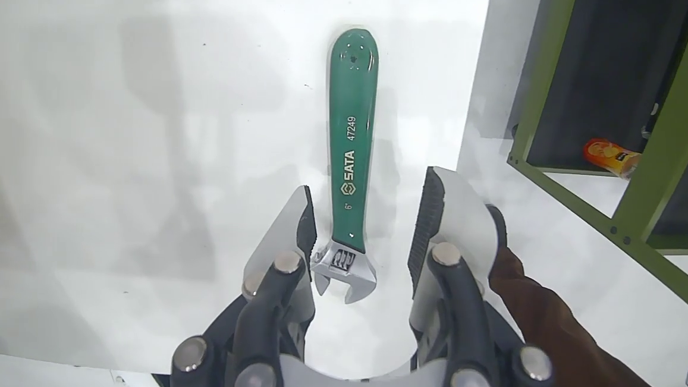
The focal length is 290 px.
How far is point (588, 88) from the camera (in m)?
0.61
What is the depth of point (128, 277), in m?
0.19
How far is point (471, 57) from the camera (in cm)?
12.9
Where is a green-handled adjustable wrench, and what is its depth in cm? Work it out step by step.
Position in the image: (342, 259)
Edges: (343, 281), (345, 31)
Span in the image = sqrt((345 - 343)^2 + (281 - 31)^2) = 250 px
Physical span: about 13.3 cm
Depth = focal length * physical span / span in the image = 290 * 13.3 / 250 = 15.4 cm
